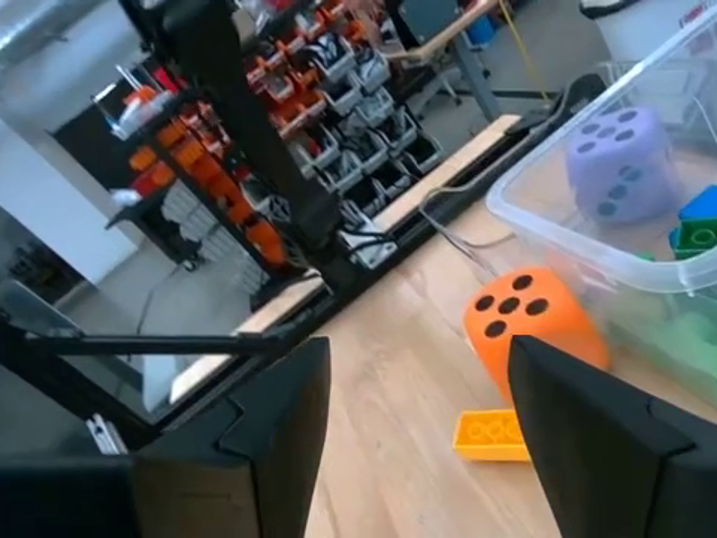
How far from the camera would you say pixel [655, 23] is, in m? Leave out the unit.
1.68
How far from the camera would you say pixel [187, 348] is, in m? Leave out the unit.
0.64
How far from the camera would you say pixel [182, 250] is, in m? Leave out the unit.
4.16
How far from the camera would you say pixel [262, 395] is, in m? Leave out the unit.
0.07
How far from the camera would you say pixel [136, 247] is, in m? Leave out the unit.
5.10
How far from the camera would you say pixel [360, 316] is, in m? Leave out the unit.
0.64
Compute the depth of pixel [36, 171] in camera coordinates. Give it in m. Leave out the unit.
4.67
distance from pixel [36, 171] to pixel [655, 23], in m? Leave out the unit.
5.11
